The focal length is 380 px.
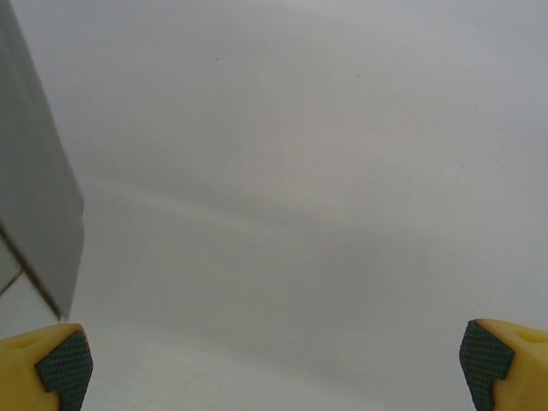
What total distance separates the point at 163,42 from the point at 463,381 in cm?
27.3

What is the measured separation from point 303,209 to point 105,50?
0.578ft

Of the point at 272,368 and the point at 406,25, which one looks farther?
the point at 406,25

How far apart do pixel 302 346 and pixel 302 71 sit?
0.176 m

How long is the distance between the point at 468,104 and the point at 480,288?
12.3cm

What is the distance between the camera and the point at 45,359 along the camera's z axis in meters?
0.078

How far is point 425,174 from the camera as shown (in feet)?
0.762

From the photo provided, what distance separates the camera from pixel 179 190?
8.72 inches

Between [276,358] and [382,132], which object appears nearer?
[276,358]

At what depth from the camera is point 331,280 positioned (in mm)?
205

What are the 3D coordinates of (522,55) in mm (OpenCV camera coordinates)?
(179, -108, 270)

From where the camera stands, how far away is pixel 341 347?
0.192m

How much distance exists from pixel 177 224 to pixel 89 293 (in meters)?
0.057

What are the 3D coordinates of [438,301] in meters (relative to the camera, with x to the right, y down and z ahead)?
(0.087, 0.051, 0.202)

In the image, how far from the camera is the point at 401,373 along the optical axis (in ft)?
0.617

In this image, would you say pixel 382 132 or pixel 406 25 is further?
pixel 406 25

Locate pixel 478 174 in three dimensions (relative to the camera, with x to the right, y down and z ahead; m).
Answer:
(0.126, -0.019, 0.233)

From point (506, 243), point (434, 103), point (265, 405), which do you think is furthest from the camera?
point (434, 103)

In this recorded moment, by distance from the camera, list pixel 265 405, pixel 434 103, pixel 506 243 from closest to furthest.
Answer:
pixel 265 405 → pixel 506 243 → pixel 434 103

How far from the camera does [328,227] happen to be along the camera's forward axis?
0.216m

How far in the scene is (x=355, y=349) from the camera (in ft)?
0.628

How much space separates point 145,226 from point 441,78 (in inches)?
8.54

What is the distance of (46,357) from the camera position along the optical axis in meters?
0.078
